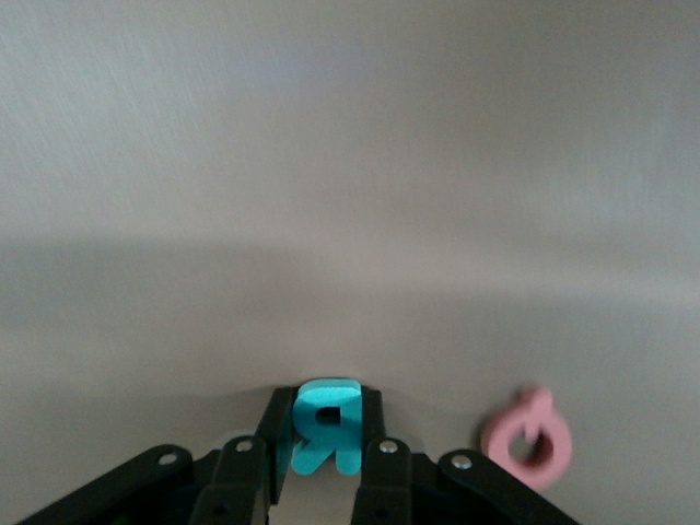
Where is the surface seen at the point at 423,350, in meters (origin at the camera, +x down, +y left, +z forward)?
(0.031, -0.026, 0.158)

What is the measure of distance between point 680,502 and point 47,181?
271 millimetres

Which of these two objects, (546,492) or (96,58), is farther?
(546,492)

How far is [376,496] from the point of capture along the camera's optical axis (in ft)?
0.296

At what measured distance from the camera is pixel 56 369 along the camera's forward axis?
0.151 meters

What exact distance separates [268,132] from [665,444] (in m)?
0.196

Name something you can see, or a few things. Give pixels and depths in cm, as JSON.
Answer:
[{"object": "teal letter", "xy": [325, 427], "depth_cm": 14.7}]

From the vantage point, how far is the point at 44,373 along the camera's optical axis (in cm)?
15.1

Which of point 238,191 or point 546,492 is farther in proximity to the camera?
point 546,492

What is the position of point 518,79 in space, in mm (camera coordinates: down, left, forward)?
(-66, -58, 148)

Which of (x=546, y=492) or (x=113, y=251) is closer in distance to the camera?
(x=113, y=251)

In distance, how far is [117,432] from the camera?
0.510 feet

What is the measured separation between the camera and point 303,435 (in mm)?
147

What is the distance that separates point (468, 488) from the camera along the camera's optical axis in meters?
0.100

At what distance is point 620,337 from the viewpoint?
0.532 ft

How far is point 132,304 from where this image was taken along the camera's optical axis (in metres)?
0.150

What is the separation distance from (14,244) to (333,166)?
0.371 ft
